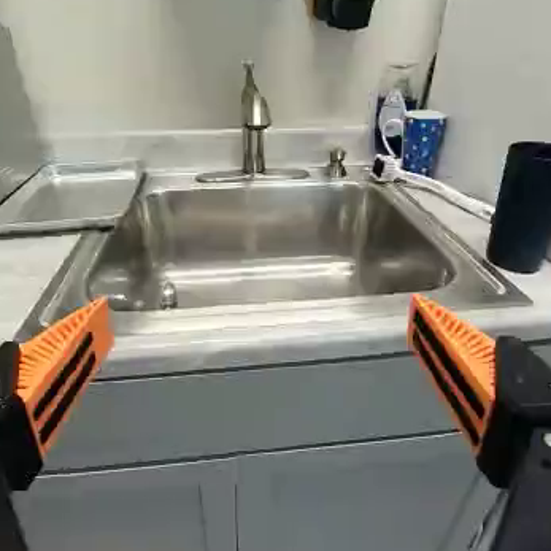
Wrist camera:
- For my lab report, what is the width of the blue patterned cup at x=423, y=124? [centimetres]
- 7.9 centimeters
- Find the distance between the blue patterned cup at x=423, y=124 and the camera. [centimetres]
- 79.1 centimeters
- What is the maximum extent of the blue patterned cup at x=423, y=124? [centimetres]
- 13.3 centimeters
